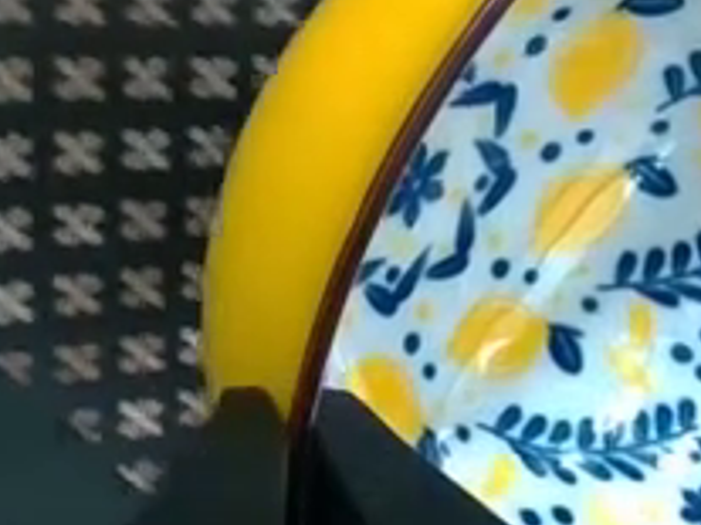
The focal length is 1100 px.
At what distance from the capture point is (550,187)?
17.3 centimetres

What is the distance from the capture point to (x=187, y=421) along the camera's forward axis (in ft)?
0.645

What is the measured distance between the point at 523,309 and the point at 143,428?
69mm

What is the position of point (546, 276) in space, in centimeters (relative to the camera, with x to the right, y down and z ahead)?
(3.0, 0.2, 17.9)

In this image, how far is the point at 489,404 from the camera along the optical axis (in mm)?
175

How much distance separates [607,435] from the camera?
17.8 centimetres

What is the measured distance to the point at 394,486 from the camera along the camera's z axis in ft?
0.276

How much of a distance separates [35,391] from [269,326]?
0.287 feet

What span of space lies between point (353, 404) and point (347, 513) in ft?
0.069

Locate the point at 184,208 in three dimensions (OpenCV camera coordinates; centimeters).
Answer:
(-2.9, -0.9, 18.7)

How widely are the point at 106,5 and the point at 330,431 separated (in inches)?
4.00

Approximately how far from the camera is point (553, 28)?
15.8cm

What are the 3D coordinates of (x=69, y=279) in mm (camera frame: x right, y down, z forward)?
(-47, 3, 179)

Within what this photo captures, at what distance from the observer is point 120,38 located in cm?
17.4

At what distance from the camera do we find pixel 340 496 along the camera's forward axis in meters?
0.084

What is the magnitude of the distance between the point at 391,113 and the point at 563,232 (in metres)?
0.081

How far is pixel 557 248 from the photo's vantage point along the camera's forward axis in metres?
0.178
